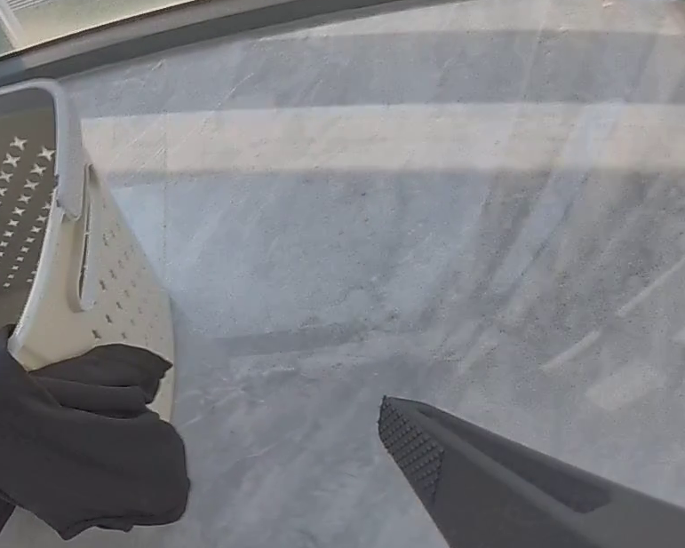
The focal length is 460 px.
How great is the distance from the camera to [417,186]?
67.5 cm

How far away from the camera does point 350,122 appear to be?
73.2 centimetres

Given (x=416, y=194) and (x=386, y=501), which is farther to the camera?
(x=416, y=194)

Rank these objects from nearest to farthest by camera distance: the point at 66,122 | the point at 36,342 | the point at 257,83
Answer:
the point at 36,342, the point at 66,122, the point at 257,83

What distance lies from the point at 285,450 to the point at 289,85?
582mm

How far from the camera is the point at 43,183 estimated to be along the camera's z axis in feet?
1.265

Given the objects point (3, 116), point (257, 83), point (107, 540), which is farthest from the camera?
point (257, 83)

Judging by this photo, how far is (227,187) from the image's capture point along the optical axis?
0.674 m

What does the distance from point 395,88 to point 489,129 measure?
6.58 inches

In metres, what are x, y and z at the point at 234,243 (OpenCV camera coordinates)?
(-0.144, -0.040, 0.631)

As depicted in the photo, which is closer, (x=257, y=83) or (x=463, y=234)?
(x=463, y=234)

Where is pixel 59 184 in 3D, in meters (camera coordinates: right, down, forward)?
(-0.171, -0.052, 0.246)

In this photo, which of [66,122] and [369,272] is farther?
[369,272]

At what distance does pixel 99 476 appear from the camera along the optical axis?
269 mm

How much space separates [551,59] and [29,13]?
1051mm

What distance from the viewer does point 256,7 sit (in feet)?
2.680

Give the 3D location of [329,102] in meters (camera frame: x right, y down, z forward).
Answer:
(-0.011, -0.280, 0.753)

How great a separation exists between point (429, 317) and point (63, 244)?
0.444 metres

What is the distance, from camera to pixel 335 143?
0.713 metres

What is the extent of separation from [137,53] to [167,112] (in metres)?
0.204

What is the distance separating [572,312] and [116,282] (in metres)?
0.527

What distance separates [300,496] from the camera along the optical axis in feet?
1.626

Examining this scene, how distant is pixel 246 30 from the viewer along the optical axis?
0.847 meters
